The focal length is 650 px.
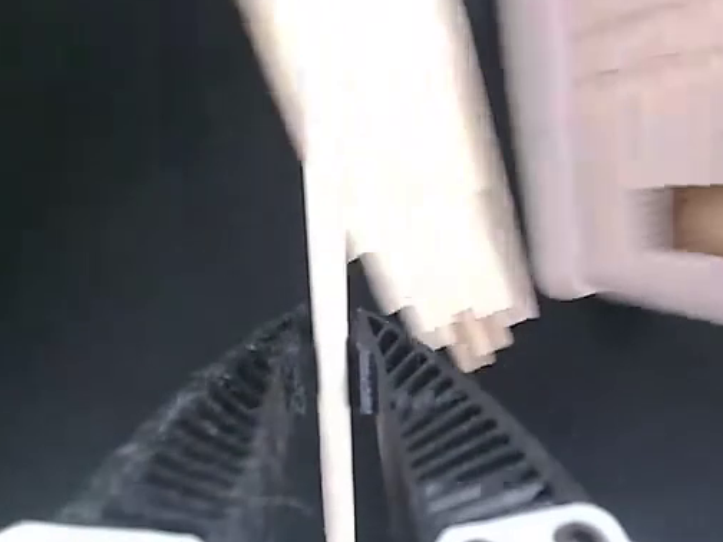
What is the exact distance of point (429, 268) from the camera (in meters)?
0.250

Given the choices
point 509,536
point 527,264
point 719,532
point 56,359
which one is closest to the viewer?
point 509,536

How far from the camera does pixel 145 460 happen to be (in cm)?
9.4

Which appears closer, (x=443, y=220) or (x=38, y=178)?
(x=38, y=178)

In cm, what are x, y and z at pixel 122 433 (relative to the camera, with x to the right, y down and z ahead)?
(-7.9, 5.4, 22.1)

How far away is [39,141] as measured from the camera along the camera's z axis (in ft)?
0.666

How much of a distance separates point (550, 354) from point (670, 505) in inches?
4.22

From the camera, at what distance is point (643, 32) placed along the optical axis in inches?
7.49

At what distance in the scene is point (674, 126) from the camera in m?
0.190

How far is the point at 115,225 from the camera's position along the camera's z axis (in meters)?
0.213

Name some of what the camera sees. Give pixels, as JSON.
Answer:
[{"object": "single chopstick", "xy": [323, 253]}]

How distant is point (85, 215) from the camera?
0.688ft

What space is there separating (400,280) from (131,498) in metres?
0.166

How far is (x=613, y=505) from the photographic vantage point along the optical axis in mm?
295

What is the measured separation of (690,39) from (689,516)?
0.785 feet

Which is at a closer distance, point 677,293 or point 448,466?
point 448,466

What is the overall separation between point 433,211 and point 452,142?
0.090ft

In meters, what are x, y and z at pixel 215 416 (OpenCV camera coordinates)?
(-0.023, 0.023, 0.103)
